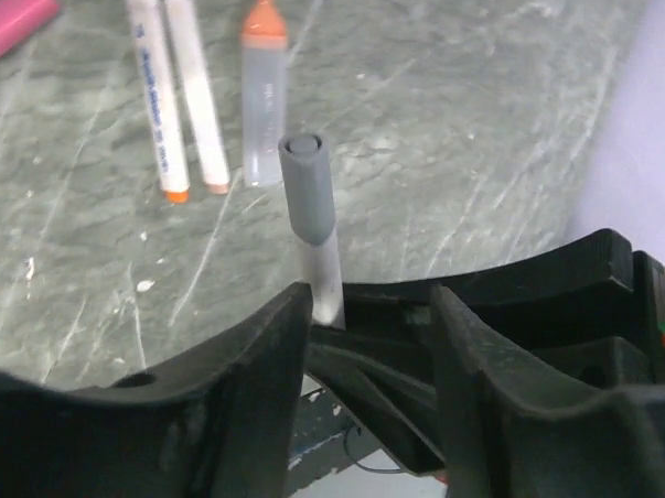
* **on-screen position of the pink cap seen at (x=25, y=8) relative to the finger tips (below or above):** above
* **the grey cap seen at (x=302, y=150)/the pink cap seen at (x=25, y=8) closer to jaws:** grey cap
